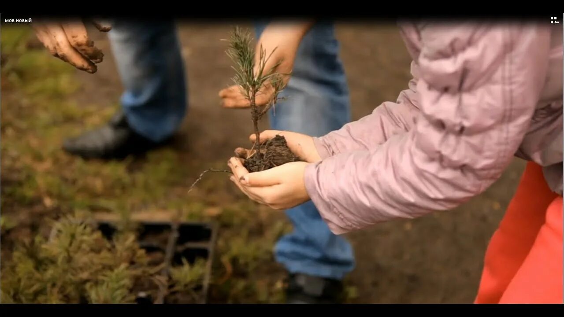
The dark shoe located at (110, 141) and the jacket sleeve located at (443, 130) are 1.25 m apart.
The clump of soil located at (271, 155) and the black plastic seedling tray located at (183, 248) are 0.58 m apart.
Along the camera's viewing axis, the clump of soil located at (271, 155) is 1.52 m out.
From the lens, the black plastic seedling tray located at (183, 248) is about 2.02 m away.
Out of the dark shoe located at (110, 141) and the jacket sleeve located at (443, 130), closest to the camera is the jacket sleeve.
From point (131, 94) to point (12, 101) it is 0.46 m.
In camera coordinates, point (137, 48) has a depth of 2.19 m.
